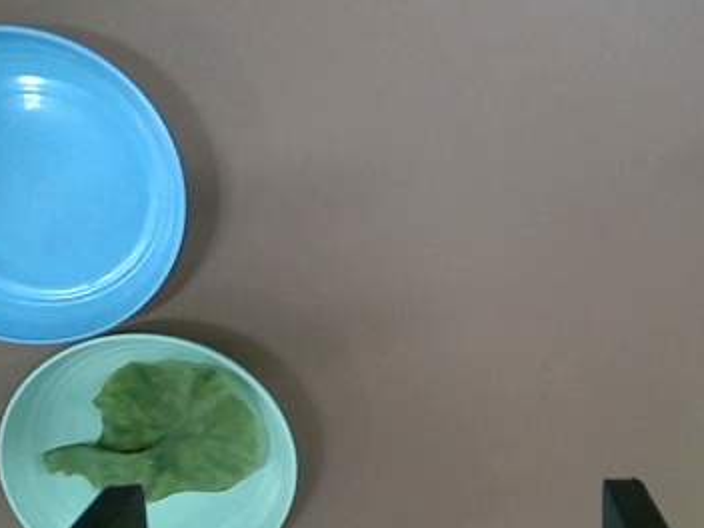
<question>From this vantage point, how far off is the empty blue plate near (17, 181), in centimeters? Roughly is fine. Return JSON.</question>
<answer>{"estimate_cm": 50}</answer>
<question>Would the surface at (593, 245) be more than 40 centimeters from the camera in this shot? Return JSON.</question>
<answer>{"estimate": true}</answer>
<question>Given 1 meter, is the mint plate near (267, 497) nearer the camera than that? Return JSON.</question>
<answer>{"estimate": true}</answer>
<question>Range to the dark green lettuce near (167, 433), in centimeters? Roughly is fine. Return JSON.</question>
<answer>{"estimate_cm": 55}</answer>
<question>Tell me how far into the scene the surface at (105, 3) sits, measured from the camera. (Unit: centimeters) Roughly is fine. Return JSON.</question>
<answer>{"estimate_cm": 47}</answer>
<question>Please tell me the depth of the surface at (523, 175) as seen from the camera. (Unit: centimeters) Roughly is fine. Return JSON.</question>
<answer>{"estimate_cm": 49}</answer>
